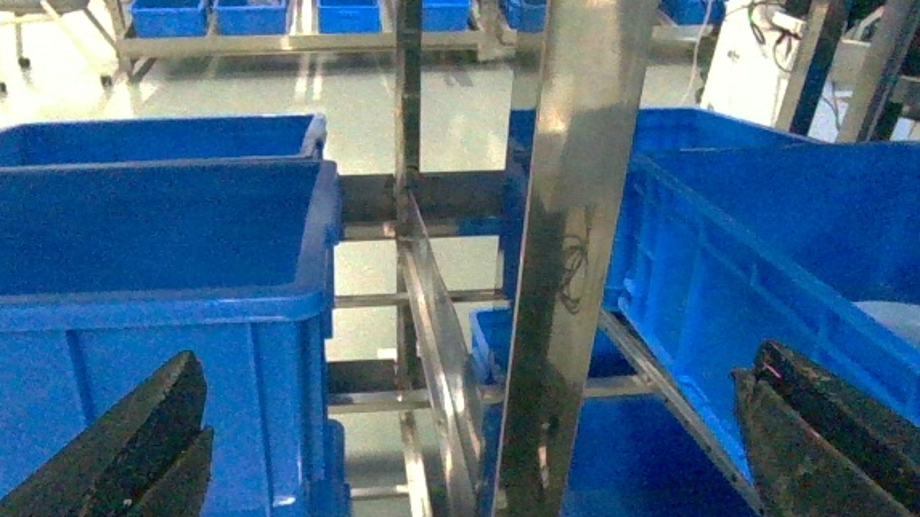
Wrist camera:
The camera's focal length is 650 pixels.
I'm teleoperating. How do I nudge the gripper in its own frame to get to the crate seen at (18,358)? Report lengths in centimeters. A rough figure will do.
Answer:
23 left, 17 down, 20 forward
